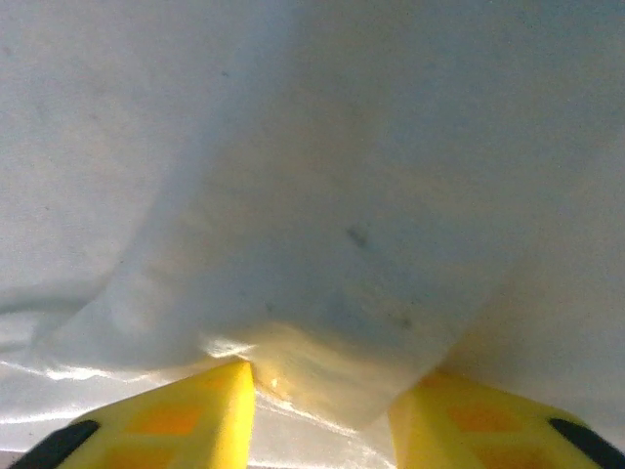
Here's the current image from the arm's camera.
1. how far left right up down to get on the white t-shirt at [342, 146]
In its own frame, the gripper should go toward the white t-shirt at [342, 146] by 0.3 cm right and 5.7 cm up.
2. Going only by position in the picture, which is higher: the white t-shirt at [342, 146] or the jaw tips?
In the picture, the white t-shirt at [342, 146] appears higher than the jaw tips.
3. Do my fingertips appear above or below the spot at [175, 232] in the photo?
In the photo, the fingertips are below the spot at [175, 232].
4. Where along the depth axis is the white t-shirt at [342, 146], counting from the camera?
The estimated depth of the white t-shirt at [342, 146] from the camera is 6.6 cm.
